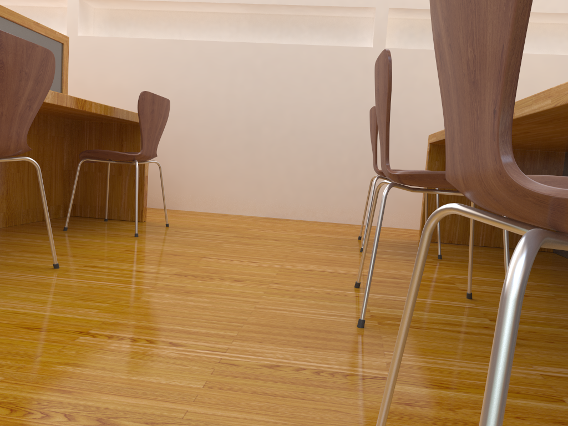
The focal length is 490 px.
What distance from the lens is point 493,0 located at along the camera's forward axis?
322 mm

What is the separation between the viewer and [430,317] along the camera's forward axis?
4.43 feet

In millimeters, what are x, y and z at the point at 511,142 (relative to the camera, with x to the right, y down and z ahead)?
(155, -48, 336)

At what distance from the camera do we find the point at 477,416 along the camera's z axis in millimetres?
812

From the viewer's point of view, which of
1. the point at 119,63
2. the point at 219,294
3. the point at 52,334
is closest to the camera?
the point at 52,334

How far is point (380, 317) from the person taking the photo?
1.32 metres

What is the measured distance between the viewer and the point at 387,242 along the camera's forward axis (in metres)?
2.71

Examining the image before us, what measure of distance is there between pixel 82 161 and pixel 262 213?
1.42 metres

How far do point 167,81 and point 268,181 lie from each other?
102 cm

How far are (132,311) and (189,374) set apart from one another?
0.39 meters

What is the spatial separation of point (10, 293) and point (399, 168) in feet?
8.56

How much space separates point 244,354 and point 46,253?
115cm

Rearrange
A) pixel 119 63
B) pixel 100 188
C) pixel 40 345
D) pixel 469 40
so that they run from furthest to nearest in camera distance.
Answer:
pixel 119 63 → pixel 100 188 → pixel 40 345 → pixel 469 40

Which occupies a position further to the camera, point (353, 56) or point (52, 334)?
point (353, 56)

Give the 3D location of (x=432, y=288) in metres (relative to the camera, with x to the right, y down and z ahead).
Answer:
(0.51, 0.26, 1.70)

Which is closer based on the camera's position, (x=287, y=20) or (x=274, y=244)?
(x=274, y=244)

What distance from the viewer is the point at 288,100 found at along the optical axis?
11.2 ft

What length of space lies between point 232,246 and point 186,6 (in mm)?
2162

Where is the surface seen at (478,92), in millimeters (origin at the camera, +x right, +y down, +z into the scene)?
(147, -91, 371)

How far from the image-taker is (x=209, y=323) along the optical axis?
1182 millimetres

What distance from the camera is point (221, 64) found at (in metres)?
3.45

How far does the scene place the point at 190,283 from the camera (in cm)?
154

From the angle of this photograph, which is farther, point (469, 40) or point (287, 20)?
point (287, 20)
